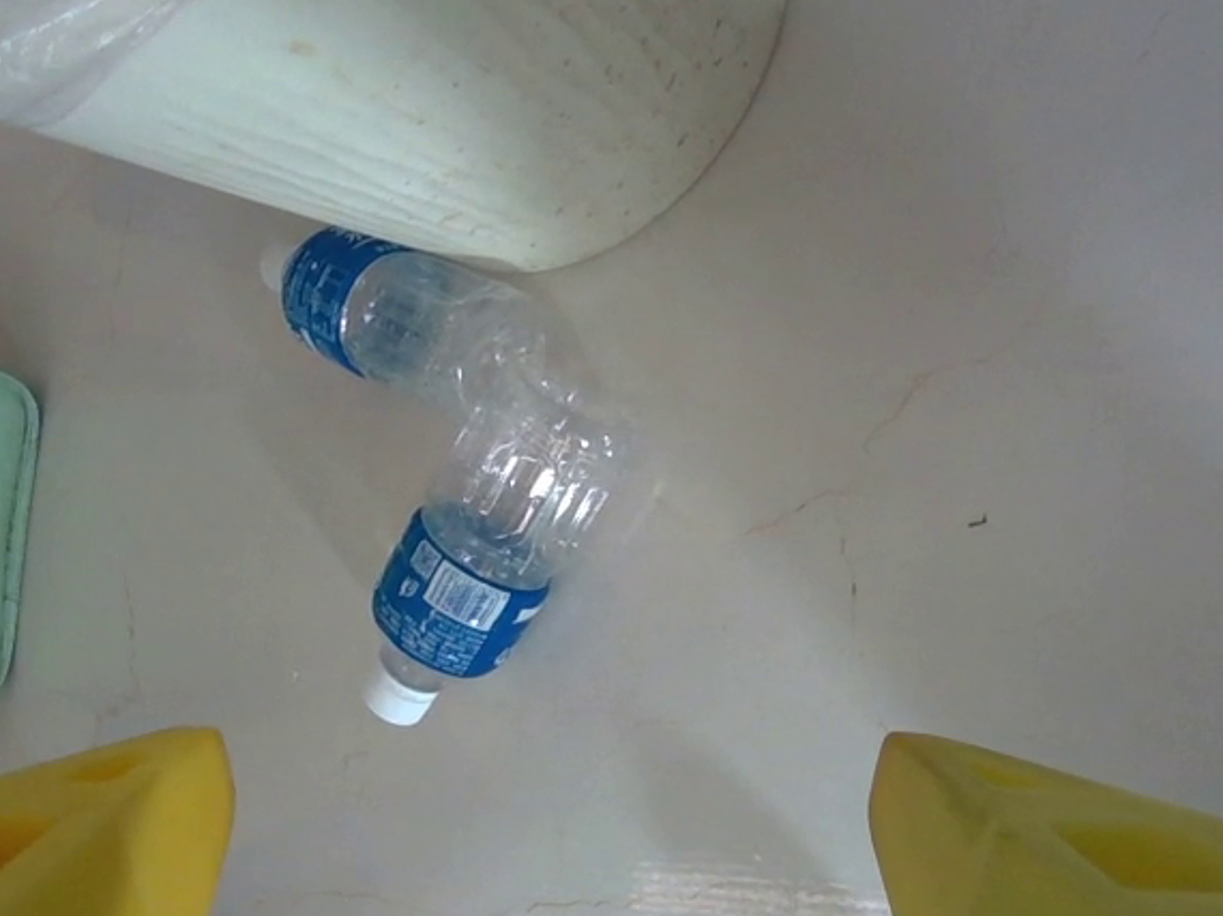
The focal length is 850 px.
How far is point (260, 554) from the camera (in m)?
0.480
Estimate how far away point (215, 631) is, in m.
0.499
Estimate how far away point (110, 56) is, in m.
0.174
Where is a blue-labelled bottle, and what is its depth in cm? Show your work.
Location: (528, 477)
Endpoints: (379, 716), (580, 389)
Span in the image = √((580 − 379)² + (716 − 389)²) = 384 px
True span ≈ 16.5 cm
Depth = focal length × true span ÷ span in the image = 850 × 16.5 ÷ 384 = 36.5 cm
